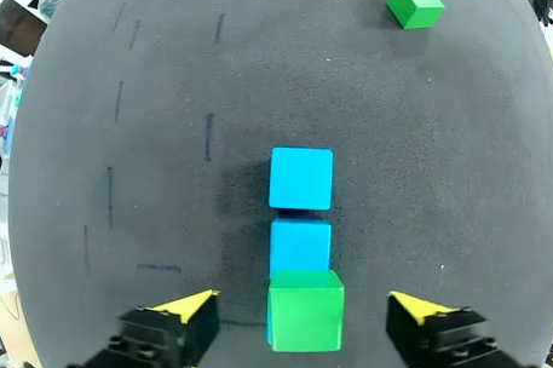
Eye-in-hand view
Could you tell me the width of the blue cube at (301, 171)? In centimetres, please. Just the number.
3.0
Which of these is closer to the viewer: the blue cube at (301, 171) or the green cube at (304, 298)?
green cube
